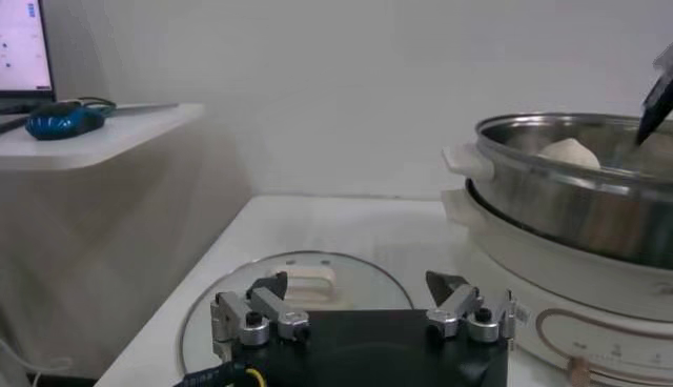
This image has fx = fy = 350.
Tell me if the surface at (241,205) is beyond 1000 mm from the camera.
No

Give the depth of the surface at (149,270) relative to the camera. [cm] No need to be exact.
91 cm.

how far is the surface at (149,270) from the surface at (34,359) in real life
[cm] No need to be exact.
approx 60 cm

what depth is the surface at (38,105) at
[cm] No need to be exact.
The camera is 60 cm from the surface at (38,105).

